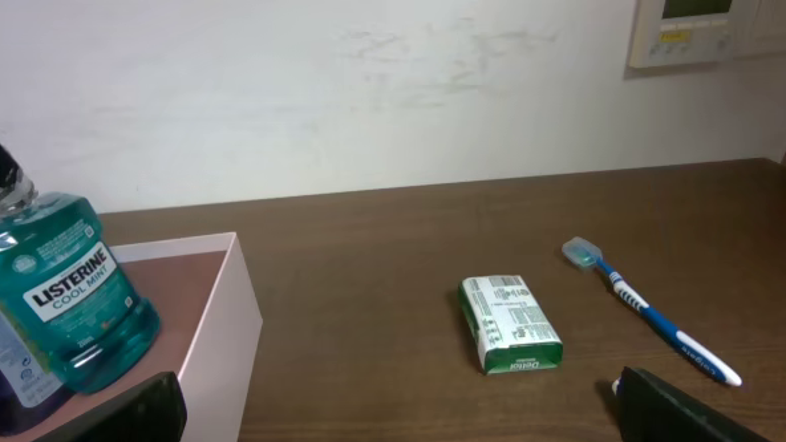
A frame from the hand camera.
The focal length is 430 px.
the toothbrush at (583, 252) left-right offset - Right: 7.4 in
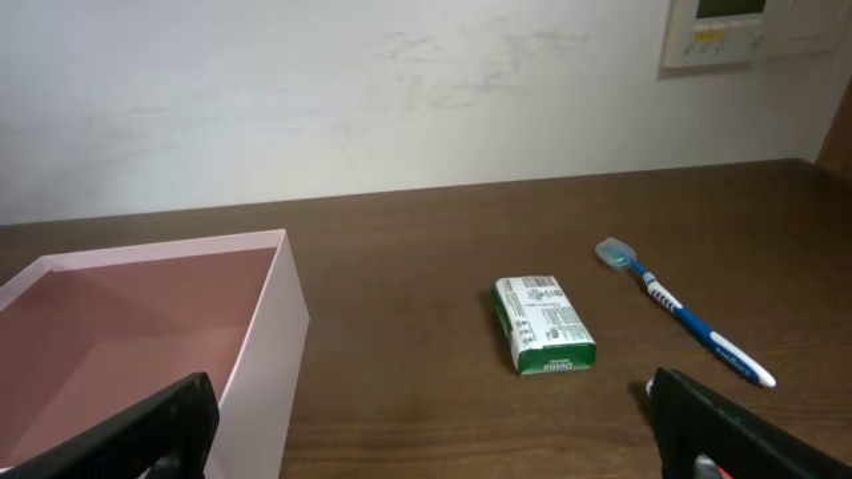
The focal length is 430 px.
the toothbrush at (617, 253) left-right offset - Right: 7.4 in
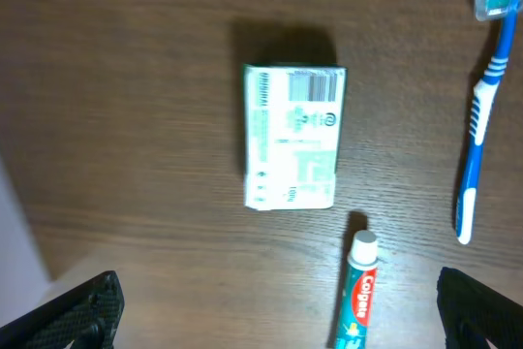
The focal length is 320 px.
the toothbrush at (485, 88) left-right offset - Right: 5.0 in
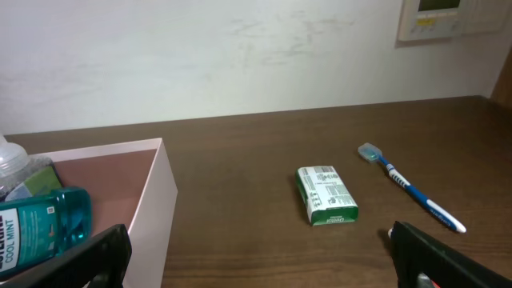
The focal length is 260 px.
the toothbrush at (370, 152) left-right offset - Right: 7.4 in
